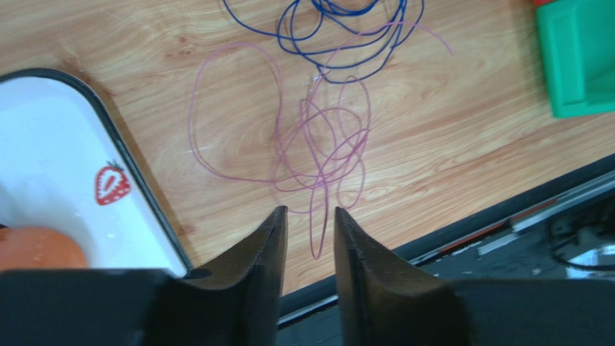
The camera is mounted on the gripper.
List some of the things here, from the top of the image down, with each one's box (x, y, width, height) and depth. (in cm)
1. blue string: [222, 0, 203, 84], 31.1 cm
2. green plastic bin: [537, 0, 78, 118], 30.3 cm
3. pink string: [188, 21, 265, 239], 32.5 cm
4. white tray: [0, 69, 192, 208], 27.3 cm
5. orange object: [0, 227, 87, 44], 24.4 cm

